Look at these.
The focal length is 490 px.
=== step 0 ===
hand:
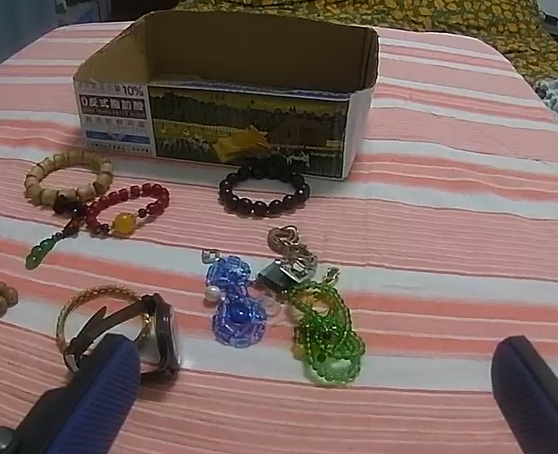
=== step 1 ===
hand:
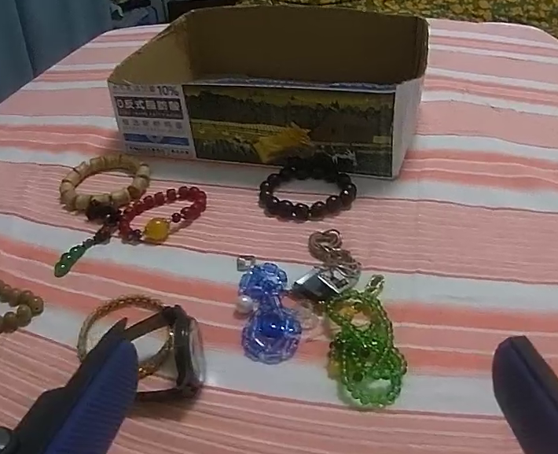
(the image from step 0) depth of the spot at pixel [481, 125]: 543 millimeters
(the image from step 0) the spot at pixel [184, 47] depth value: 588 millimeters
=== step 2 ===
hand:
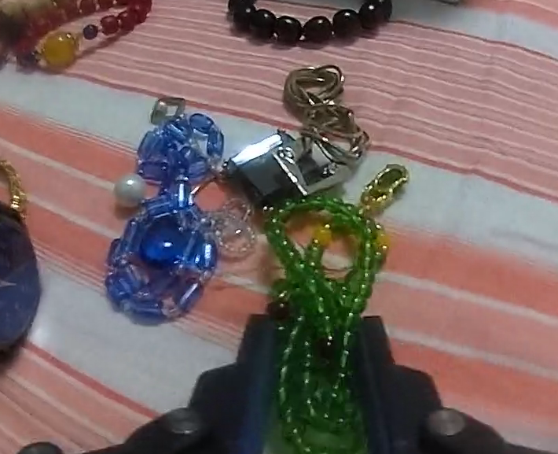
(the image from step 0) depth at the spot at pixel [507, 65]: 735 millimeters
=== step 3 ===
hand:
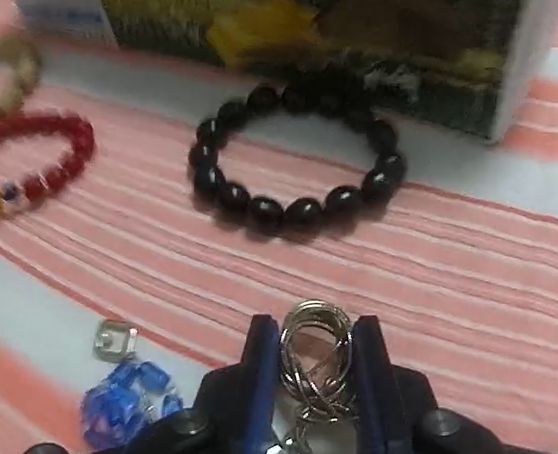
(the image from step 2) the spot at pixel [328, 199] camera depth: 148 millimeters
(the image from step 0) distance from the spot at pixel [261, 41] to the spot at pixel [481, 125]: 290 millimeters
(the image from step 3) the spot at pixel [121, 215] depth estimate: 171 millimeters
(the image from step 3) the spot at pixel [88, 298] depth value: 154 millimeters
